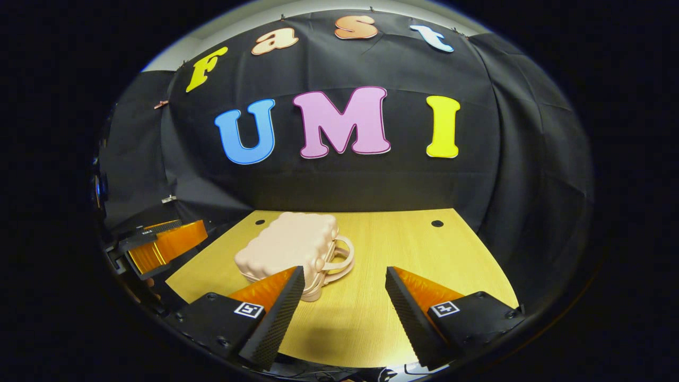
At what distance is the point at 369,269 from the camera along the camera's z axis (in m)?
0.458

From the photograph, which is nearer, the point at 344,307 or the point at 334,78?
the point at 344,307

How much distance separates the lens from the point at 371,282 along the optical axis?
0.405 m

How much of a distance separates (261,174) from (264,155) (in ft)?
0.395

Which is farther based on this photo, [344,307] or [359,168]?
[359,168]

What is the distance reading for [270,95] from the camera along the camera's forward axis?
55.2cm

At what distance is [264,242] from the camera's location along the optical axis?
0.401m

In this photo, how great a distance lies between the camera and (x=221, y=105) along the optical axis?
0.548 m

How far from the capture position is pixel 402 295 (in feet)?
0.304

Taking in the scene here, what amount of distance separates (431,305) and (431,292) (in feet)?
0.057

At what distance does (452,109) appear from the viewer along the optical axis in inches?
19.78

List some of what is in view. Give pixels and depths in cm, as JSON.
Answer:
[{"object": "table", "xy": [424, 254], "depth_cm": 47.3}, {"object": "suitcase", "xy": [288, 246], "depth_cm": 37.9}]

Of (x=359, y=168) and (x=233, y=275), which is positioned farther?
(x=359, y=168)

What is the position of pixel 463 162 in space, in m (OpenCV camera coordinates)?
(0.545, -0.166, 0.602)

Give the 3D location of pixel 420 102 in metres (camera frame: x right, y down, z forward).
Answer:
(0.311, -0.410, 0.518)

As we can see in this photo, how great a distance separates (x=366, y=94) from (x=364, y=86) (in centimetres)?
3.7

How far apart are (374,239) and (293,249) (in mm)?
331

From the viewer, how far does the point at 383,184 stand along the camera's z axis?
2.327 feet
